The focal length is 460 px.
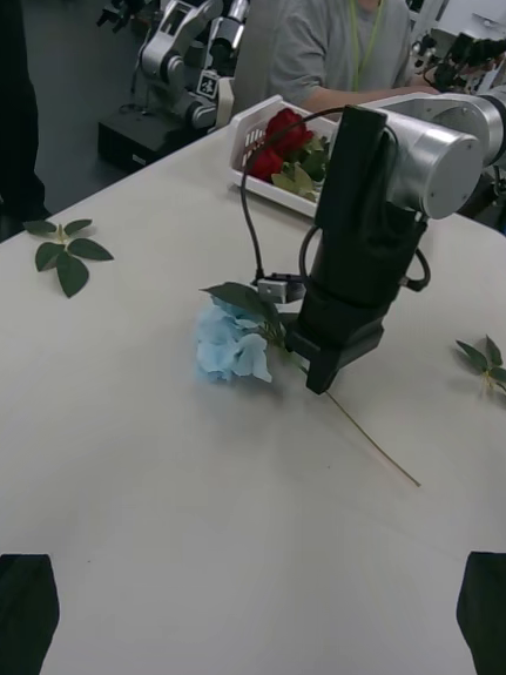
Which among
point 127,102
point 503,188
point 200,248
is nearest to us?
point 200,248

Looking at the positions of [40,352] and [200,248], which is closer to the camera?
[40,352]

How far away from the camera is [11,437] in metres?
0.402

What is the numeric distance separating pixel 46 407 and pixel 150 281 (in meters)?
0.231

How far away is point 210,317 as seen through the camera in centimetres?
50.2

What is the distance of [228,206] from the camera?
0.809m

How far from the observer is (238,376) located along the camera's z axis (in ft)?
1.715

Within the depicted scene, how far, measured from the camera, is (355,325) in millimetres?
424

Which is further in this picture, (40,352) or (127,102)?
(127,102)

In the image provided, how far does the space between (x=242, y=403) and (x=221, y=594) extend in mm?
192

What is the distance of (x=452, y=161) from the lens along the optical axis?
13.24 inches

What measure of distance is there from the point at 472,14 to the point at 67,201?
2.249 meters

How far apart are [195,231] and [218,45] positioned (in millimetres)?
1730

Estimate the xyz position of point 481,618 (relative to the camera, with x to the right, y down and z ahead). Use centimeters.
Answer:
(4.8, 5.9, 9.5)

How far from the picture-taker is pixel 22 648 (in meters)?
0.090

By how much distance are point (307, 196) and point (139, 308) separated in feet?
1.465

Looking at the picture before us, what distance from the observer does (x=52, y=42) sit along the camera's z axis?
3.615 m

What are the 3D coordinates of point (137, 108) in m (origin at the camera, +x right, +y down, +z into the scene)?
(-0.665, -1.326, 2.660)

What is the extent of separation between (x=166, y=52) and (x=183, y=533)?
2.281 m

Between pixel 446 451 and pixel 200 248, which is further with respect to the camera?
pixel 200 248

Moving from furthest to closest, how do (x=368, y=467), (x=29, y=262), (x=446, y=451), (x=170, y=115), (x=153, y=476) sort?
(x=170, y=115) → (x=29, y=262) → (x=446, y=451) → (x=368, y=467) → (x=153, y=476)

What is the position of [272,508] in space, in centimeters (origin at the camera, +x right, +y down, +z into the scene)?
(1.8, 15.5, 41.5)

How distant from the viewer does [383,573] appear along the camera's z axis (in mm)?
396
